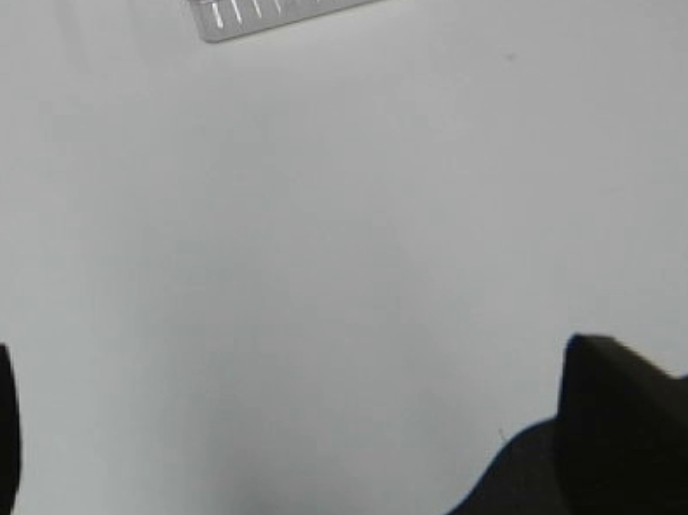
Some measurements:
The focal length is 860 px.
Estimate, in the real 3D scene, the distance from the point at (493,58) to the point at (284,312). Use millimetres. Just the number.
175
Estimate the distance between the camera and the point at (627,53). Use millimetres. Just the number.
454
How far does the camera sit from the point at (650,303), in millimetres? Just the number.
408
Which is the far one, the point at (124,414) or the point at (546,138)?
point at (546,138)
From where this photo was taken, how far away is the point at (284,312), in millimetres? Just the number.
392
